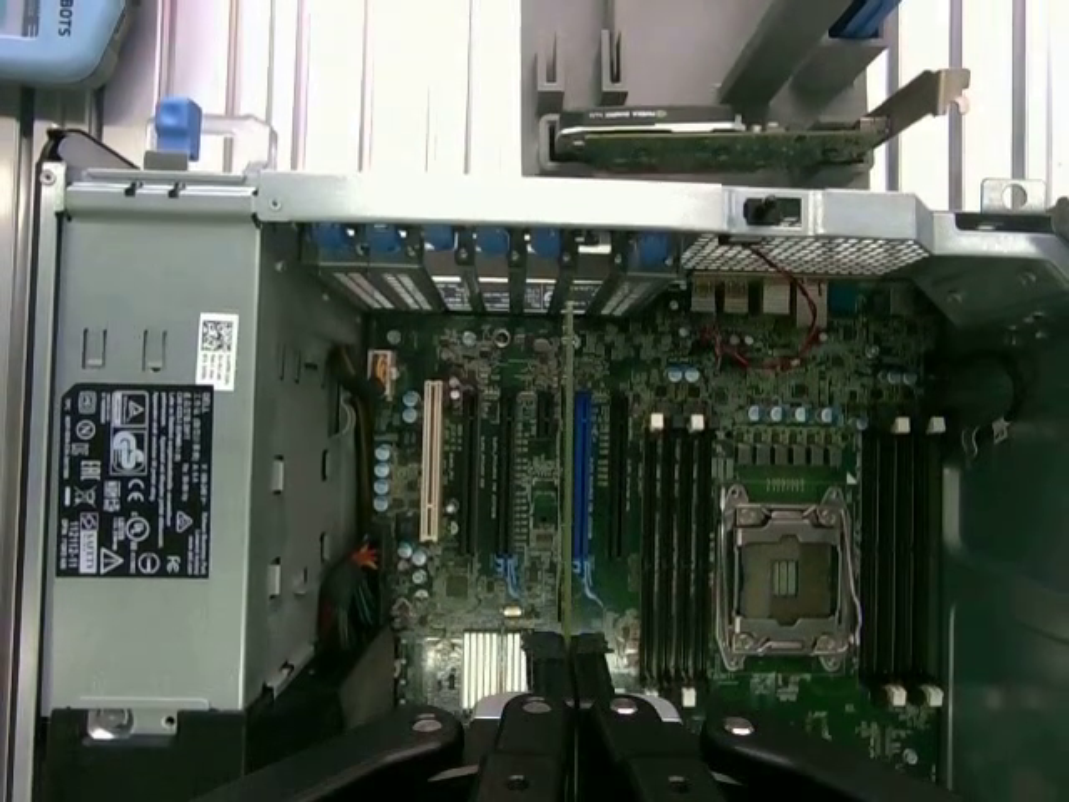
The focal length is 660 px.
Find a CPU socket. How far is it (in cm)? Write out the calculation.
Location: (789, 602)
Opposite edges: (787, 655), (789, 504)
Apparent size = sqrt((789 - 787)^2 + (655 - 504)^2) = 151 px
Actual size ≈ 8.3 cm
Distance from the camera = focal length * actual size / apparent size = 660 * 8.3 / 151 = 36.3 cm
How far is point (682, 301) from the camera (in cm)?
36.6
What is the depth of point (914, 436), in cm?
36.7
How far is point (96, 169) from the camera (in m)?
0.231
